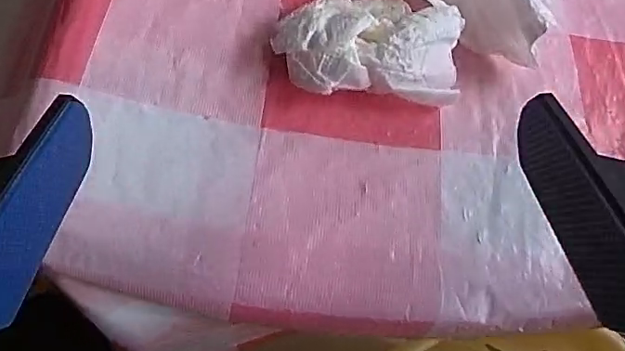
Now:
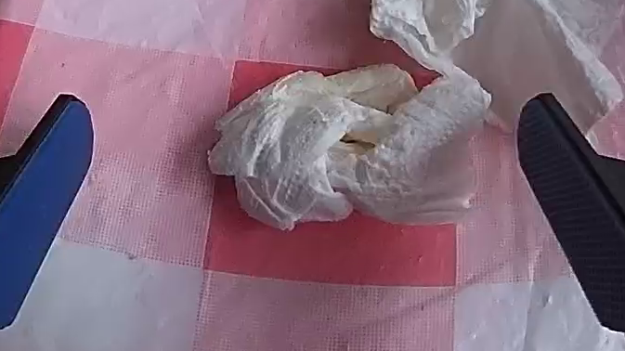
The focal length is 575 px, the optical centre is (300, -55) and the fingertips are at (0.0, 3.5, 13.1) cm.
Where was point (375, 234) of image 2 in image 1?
[385, 106]
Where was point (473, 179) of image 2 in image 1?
[452, 76]
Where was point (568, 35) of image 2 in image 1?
out of view
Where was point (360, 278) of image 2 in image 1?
[374, 139]
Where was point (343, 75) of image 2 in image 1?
[361, 0]
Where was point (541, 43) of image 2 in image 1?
out of view
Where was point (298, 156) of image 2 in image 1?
[339, 37]
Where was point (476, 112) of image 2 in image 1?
[455, 27]
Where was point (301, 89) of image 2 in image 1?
[335, 4]
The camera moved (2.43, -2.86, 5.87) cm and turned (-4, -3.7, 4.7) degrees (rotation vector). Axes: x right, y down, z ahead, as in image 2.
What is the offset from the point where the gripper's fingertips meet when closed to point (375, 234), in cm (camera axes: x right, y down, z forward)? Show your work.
Match in image 1: (385, 106)
Lens distortion: too large to triangulate
Depth ≈ 11.8 cm
Right of the camera ≈ 1.7 cm
Down from the camera ≈ 6.6 cm
From the fingertips = (right, down, depth) - fingertips = (1.7, 6.6, 11.8) - (0.0, 3.5, 13.1) = (1.7, 3.1, -1.3) cm
Would closing now pinch that exact spot? no
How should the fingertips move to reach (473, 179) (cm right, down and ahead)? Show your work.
Match in image 1: (452, 76)
Lens distortion: too large to triangulate
Depth ≈ 11.5 cm
Right of the camera ≈ 3.8 cm
Down from the camera ≈ 5.2 cm
From the fingertips = (right, down, depth) - fingertips = (3.8, 5.2, 11.5) - (0.0, 3.5, 13.1) = (3.8, 1.7, -1.6) cm
Would closing now pinch that exact spot? maybe
